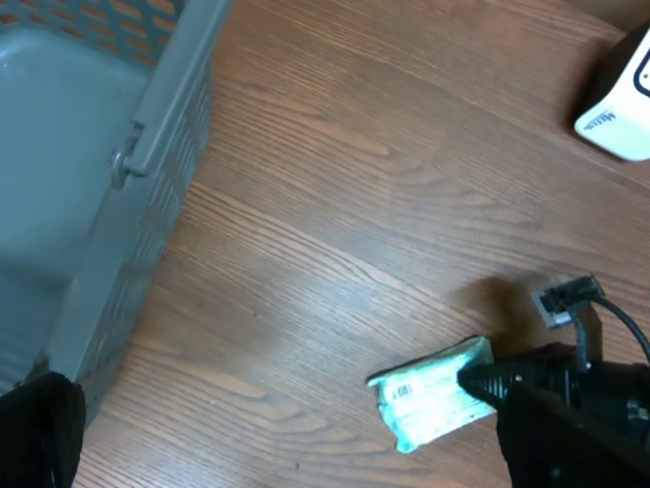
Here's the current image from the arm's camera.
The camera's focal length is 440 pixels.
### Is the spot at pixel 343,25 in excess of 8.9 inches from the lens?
yep

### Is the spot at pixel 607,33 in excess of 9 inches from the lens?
yep

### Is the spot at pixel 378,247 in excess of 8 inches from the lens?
yep

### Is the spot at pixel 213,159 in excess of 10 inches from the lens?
yep

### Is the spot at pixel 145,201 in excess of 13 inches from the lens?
nope

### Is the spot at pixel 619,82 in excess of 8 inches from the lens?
yep

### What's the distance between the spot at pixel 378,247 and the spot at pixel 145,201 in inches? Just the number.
11.7

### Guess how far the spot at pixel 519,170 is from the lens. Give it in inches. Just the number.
19.7

